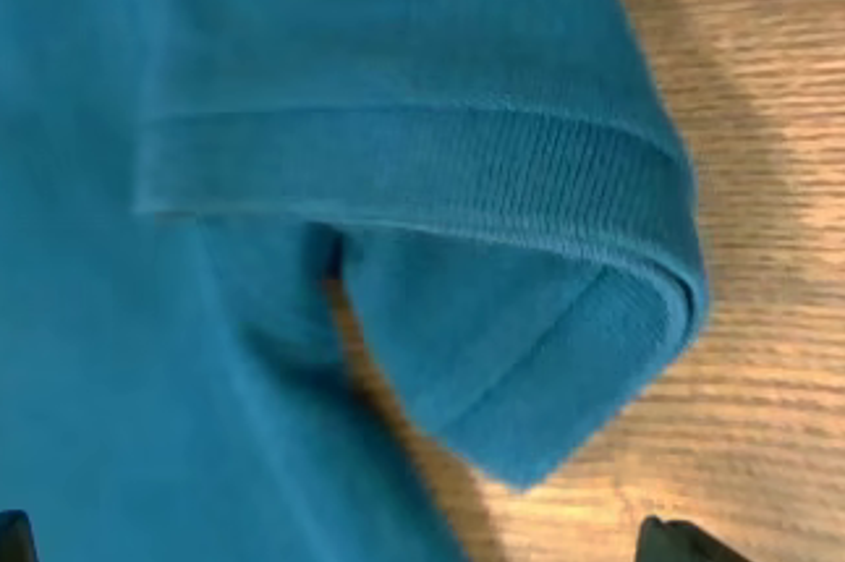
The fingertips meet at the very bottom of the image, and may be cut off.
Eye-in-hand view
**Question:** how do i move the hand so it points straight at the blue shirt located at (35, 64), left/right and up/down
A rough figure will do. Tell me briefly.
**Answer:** The offset is 78mm left and 26mm up.

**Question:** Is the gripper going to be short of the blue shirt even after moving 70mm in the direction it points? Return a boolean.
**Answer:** true

